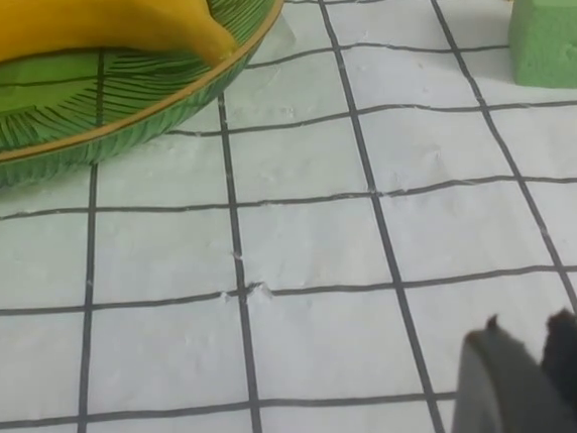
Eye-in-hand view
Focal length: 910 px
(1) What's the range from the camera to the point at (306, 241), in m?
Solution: about 0.298 meters
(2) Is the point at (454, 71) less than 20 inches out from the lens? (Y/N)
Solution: Y
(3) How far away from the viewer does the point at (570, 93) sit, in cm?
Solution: about 35.1 centimeters
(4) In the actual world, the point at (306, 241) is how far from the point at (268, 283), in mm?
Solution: about 21 millimeters
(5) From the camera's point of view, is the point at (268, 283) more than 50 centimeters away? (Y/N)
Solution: N
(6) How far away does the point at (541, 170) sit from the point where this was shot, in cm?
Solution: about 32.2 centimeters
